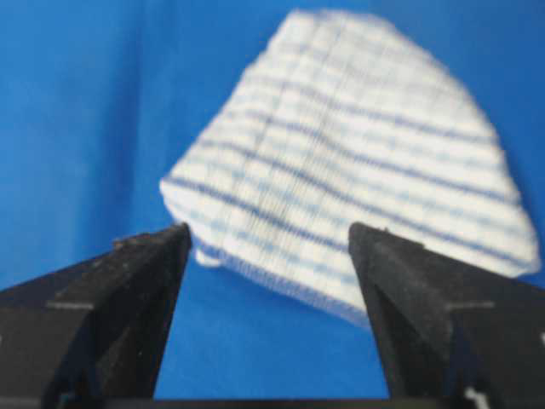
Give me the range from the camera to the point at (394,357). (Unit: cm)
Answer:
approx. 12.0 cm
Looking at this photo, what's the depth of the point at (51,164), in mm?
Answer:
approx. 318 mm
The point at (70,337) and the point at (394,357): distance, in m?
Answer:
approx. 0.070 m
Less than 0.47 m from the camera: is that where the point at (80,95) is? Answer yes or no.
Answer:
yes
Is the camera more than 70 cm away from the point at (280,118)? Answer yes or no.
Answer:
no
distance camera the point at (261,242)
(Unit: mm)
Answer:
approx. 274 mm
